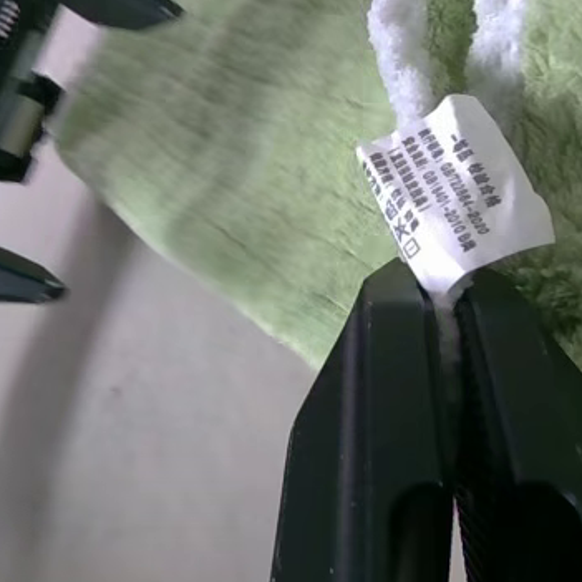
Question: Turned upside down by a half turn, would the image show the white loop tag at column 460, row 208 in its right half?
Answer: no

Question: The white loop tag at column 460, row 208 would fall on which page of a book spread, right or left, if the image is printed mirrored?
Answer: left

